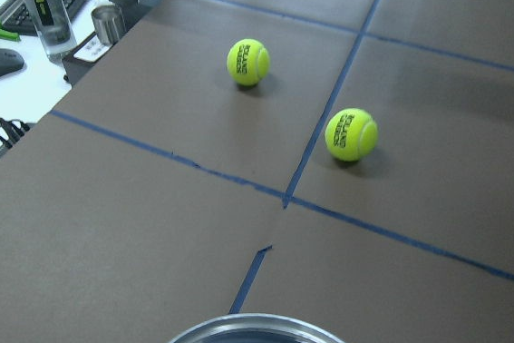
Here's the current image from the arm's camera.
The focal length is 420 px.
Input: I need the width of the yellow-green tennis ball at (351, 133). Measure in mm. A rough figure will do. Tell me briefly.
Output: Something like 69 millimeters.
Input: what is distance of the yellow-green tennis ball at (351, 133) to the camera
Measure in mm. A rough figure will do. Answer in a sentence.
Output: The yellow-green tennis ball at (351, 133) sits about 556 millimeters away.
